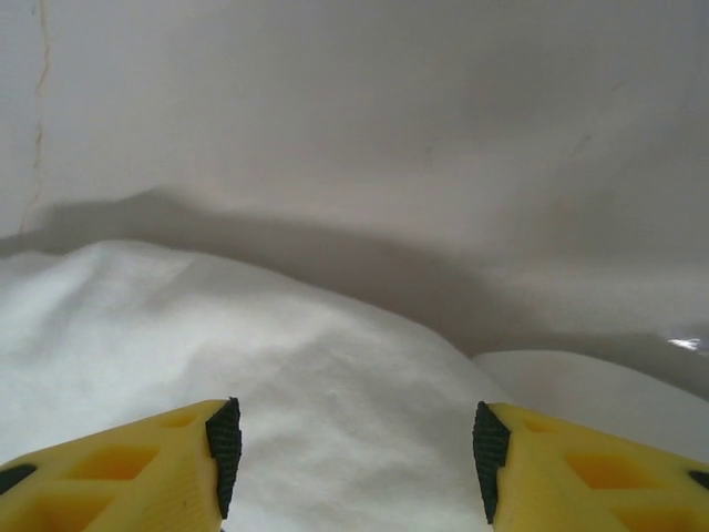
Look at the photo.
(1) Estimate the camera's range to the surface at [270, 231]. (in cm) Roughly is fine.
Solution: 14 centimetres
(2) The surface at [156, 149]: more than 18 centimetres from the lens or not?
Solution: no
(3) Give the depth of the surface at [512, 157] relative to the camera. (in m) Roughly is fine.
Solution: 0.11 metres
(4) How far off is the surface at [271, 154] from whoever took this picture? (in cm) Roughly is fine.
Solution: 13 centimetres
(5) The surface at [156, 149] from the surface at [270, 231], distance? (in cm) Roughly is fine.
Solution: 5 centimetres
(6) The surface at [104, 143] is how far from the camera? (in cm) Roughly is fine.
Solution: 15 centimetres
